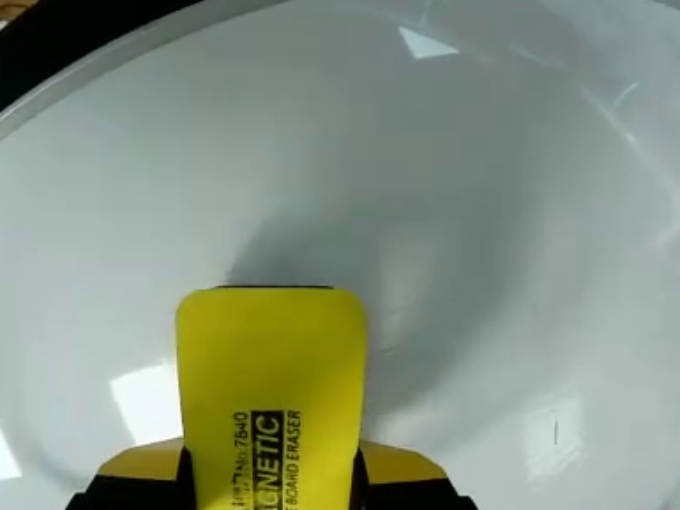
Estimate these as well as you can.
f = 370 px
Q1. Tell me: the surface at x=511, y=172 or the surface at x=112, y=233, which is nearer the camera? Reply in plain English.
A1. Between the surface at x=511, y=172 and the surface at x=112, y=233, the one that comes first in depth is the surface at x=112, y=233.

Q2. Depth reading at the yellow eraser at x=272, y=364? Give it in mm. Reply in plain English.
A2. The yellow eraser at x=272, y=364 appears at a camera distance of 82 millimetres.

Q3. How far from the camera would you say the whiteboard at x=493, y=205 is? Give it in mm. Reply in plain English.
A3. Looking through the camera, the whiteboard at x=493, y=205 is about 144 millimetres away.

